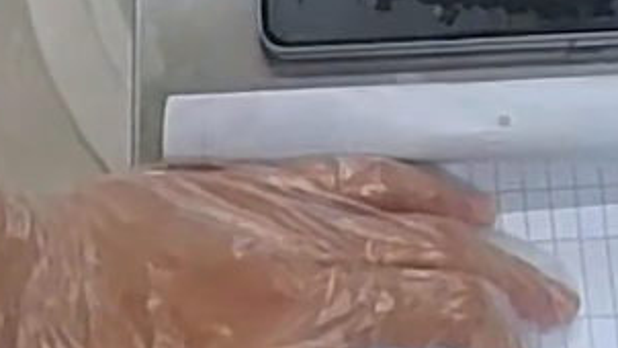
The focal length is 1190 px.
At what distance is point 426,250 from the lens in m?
0.31

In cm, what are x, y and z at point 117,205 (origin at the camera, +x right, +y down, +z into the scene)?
(-5.3, 0.9, 32.7)

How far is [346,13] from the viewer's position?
1.195 ft

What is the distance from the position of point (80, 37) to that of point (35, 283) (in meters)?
0.39

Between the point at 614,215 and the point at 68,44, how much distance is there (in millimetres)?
412

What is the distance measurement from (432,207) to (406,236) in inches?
0.58

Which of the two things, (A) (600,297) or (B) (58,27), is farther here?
(B) (58,27)

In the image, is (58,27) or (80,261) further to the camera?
(58,27)

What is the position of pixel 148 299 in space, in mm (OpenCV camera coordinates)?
(-42, 33, 310)

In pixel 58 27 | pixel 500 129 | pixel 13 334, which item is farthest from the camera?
pixel 58 27

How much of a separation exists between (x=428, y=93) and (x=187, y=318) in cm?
10.0

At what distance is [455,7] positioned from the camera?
0.37 meters

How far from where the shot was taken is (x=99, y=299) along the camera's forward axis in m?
0.32

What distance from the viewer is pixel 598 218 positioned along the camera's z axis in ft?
1.16

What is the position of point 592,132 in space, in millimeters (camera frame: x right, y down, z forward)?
(82, -12, 345)

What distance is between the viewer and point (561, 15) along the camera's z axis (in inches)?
14.46

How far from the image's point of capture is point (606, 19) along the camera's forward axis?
0.37 m

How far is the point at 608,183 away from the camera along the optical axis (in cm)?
35.6

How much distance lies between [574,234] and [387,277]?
0.248 ft

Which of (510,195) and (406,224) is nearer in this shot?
(406,224)

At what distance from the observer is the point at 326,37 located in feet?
1.20

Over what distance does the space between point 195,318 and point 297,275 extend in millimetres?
29

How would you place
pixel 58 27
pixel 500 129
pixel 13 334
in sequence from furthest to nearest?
1. pixel 58 27
2. pixel 500 129
3. pixel 13 334
